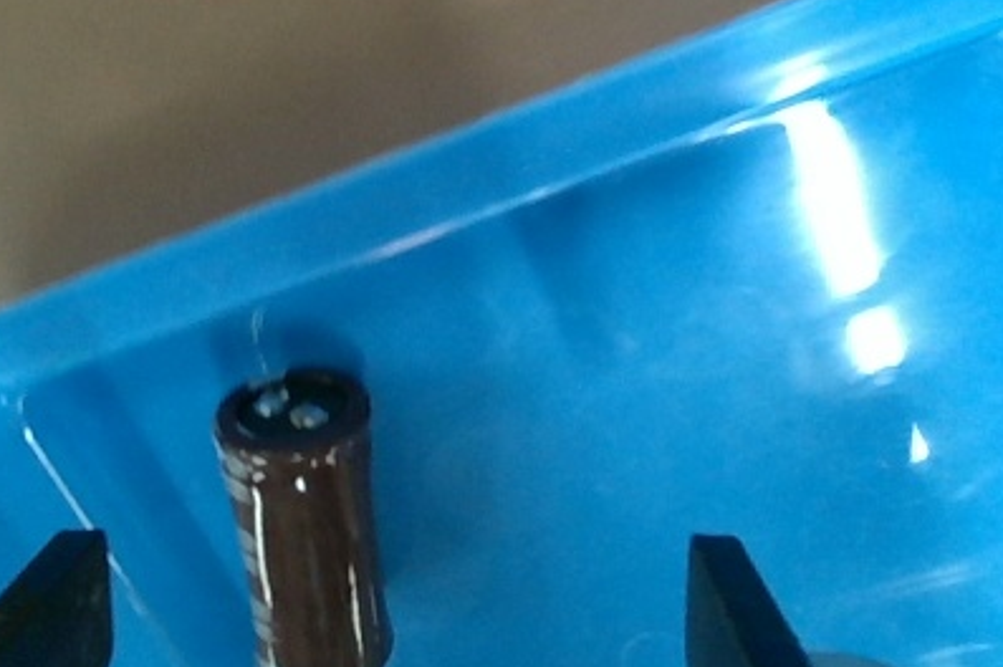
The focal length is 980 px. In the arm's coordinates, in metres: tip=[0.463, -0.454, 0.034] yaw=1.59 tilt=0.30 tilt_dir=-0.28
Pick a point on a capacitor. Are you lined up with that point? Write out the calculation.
Capacitor: pixel (306, 539)
Where the gripper would land: (427, 448)
Offset right in the image ≈ -0.020 m
Offset up in the image ≈ -0.004 m
Image right, in the arm's axes = (cos(yaw), sin(yaw)) = (cos(1.59), sin(1.59)) = (-0.019, 1.000)
Image up, in the arm's axes = (-sin(yaw), cos(yaw)) = (-1.000, -0.019)
Move = offset right × image right + offset up × image up = -0.020 × (-0.019, 1.000) + (-0.004) × (-1.000, -0.019) = (0.004, -0.020) m
Goal = tip + move = (0.463, -0.454) + (0.004, -0.020) = (0.467, -0.474) m
Distance to move = √(0.004² + (-0.020)²) = 0.02040 m
Lined up (within 0.02 m)? 0.02040 ≥ 0.02, so no
